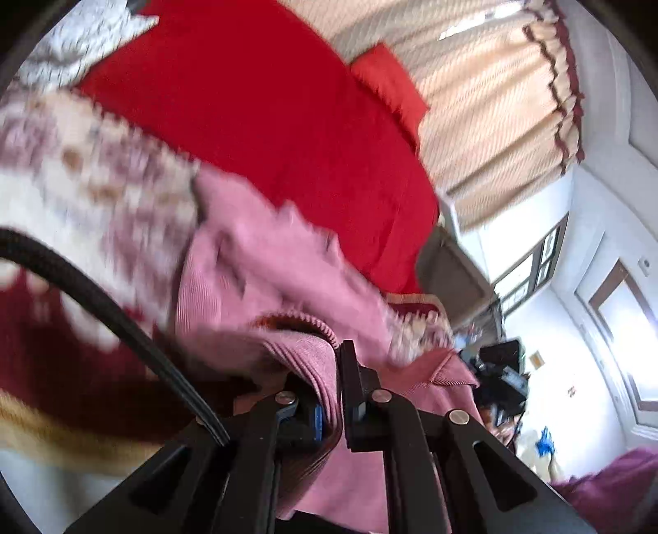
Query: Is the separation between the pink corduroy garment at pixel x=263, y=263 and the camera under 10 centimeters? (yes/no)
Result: No
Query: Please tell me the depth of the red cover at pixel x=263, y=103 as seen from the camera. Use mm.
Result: 493
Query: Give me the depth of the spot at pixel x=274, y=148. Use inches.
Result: 21.7
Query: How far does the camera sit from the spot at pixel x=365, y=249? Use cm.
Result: 82.8
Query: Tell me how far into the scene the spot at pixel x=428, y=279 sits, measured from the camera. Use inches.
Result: 50.3
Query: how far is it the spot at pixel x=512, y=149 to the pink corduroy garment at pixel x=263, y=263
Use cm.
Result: 161.6
